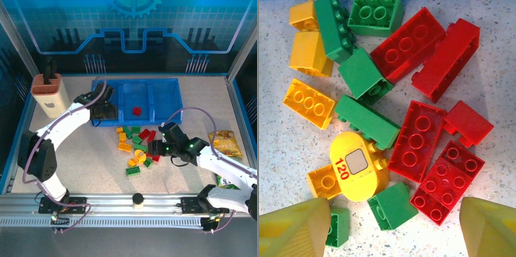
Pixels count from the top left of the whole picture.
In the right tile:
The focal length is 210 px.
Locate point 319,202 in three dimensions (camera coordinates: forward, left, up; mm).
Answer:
(84, 27, -30)

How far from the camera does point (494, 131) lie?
174 mm

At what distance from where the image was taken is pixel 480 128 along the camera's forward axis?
150 millimetres

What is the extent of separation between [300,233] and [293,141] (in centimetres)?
20.7

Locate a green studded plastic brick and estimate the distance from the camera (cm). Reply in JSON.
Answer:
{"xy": [375, 15], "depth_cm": 20.2}

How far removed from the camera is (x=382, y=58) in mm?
194

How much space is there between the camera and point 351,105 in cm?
19.1

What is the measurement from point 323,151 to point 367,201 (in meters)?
0.074

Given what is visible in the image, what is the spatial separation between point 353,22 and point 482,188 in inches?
7.77

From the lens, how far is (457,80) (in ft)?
0.620

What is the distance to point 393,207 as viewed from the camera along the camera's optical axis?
0.574 feet

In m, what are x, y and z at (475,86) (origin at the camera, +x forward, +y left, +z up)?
(0.183, -0.078, 0.037)

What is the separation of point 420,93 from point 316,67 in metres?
0.110

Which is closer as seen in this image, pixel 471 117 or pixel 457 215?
pixel 471 117

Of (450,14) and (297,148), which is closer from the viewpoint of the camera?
(450,14)

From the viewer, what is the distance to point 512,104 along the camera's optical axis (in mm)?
171

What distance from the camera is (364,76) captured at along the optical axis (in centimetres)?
18.8
